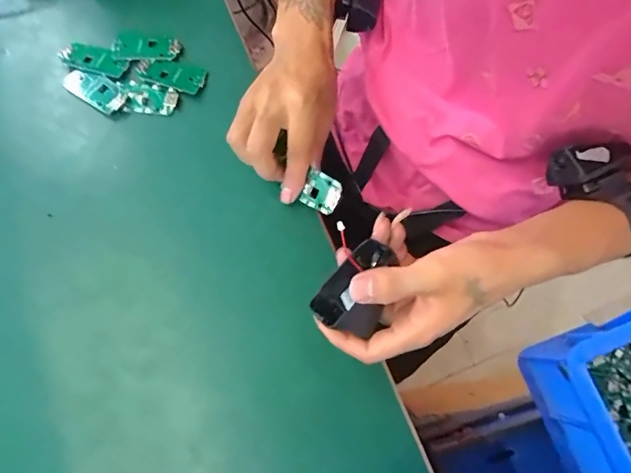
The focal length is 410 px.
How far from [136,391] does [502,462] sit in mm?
505

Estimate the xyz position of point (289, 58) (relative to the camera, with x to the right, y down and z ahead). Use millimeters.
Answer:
(-22, -153, 357)

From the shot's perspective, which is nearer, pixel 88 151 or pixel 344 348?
pixel 344 348

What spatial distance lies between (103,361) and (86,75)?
10.76 inches

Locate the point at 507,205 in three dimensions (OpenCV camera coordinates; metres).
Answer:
(0.196, -0.032, 0.416)

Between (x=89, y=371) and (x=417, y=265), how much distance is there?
328 mm

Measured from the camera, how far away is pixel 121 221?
0.44m

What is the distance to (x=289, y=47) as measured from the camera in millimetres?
370

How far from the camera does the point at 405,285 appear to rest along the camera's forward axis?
0.26 metres

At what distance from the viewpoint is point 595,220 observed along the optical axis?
292 millimetres

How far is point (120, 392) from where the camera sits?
15.87 inches

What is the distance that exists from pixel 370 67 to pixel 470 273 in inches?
11.17

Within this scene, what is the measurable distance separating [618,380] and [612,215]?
12.72 inches

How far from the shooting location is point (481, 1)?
11.10 inches

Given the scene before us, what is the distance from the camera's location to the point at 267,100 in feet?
1.09

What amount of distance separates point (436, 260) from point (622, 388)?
417mm

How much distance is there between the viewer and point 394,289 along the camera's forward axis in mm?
261

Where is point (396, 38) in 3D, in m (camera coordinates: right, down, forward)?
(0.082, -0.201, 0.417)

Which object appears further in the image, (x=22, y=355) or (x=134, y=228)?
(x=134, y=228)

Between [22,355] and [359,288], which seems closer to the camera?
[359,288]

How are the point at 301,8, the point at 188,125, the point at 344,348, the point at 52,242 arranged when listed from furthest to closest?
the point at 188,125 > the point at 52,242 > the point at 301,8 > the point at 344,348

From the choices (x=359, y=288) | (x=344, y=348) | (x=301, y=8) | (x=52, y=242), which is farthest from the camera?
(x=52, y=242)

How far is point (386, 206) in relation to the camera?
477 millimetres
